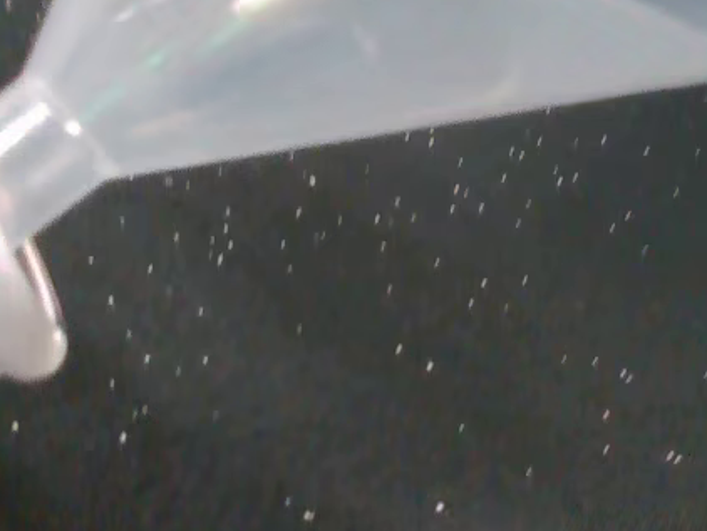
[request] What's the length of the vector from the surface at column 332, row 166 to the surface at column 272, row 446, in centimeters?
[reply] 6.7 cm
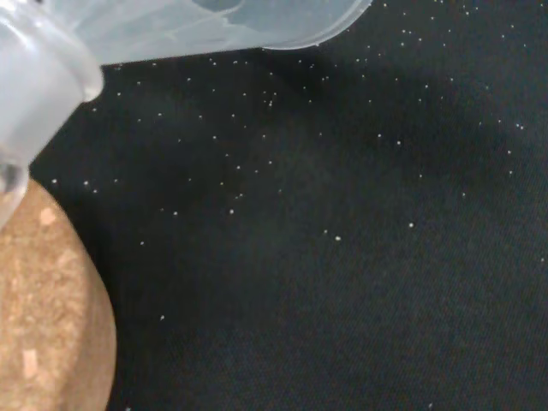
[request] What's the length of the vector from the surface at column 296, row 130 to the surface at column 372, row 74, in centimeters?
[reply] 3.4 cm
